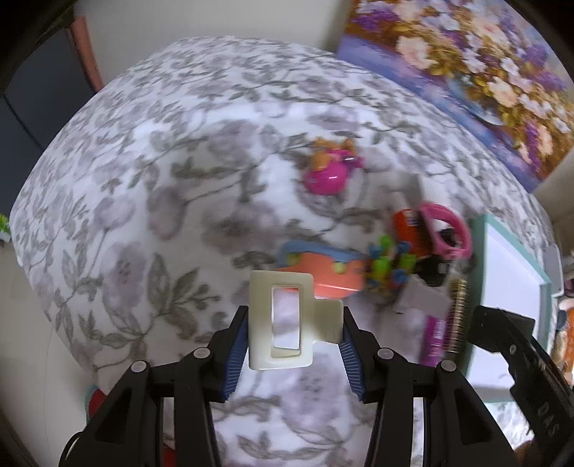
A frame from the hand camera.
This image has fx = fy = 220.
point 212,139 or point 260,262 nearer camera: point 260,262
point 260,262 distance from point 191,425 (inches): 5.9
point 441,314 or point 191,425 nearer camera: point 191,425
